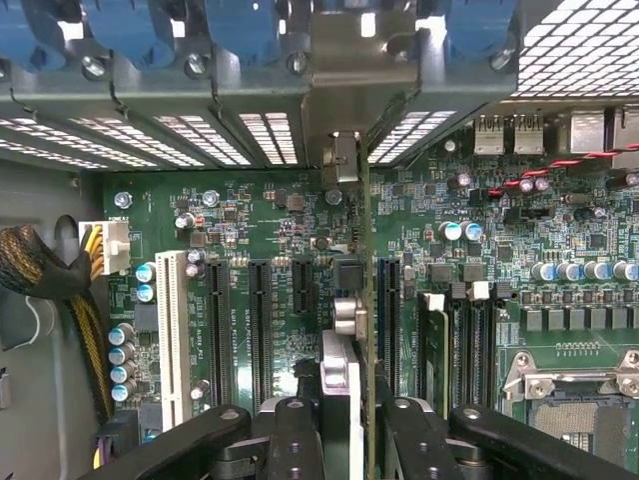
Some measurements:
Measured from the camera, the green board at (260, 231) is 7 inches away.
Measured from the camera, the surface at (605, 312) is 7 inches away.
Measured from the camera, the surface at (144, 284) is 7 inches away.
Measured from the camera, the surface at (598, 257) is 8 inches away.
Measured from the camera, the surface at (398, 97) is 3 inches away.
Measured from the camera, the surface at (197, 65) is 3 inches away.
